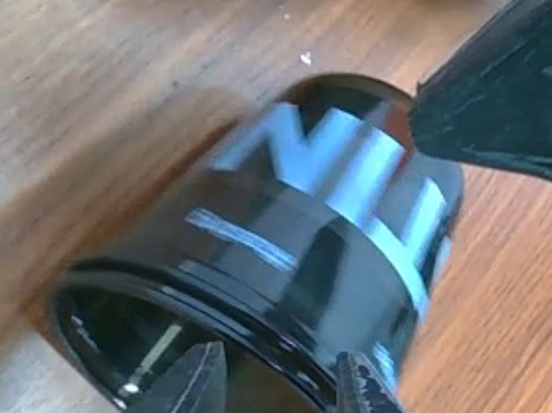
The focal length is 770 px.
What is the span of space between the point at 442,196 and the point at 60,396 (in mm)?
116

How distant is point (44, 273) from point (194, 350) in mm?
83

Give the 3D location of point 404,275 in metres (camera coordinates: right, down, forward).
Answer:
(0.030, 0.016, 0.181)

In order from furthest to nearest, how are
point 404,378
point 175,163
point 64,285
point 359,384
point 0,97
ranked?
point 404,378
point 175,163
point 0,97
point 64,285
point 359,384

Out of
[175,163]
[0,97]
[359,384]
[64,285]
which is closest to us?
[359,384]

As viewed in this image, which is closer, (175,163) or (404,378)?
(175,163)

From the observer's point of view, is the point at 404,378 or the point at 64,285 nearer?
the point at 64,285

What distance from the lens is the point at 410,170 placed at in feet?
0.645

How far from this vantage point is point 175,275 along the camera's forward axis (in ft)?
0.516

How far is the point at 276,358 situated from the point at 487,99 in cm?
6.4

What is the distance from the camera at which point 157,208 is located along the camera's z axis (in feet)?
0.603

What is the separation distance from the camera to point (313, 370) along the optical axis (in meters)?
0.153

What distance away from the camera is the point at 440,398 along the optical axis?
29.7 centimetres

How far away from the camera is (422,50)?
0.971 feet

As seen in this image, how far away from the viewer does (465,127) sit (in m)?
0.149

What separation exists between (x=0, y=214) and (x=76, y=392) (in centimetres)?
5.3

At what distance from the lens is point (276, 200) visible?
6.86 inches

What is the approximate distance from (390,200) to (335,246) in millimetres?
24

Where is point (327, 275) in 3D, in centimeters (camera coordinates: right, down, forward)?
(1.1, 1.5, 16.6)

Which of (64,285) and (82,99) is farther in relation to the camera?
(82,99)

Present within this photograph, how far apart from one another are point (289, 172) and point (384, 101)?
0.042 m

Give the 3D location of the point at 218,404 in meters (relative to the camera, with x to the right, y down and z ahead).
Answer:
(-0.010, 0.034, 0.132)

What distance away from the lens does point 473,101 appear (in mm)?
144
